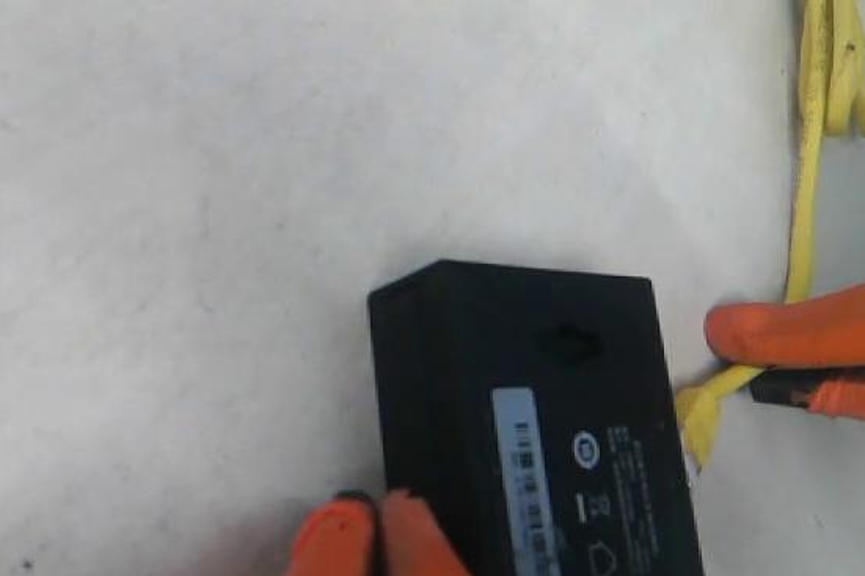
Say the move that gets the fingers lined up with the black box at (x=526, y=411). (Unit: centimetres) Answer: right: 2.2 and up: 2.1
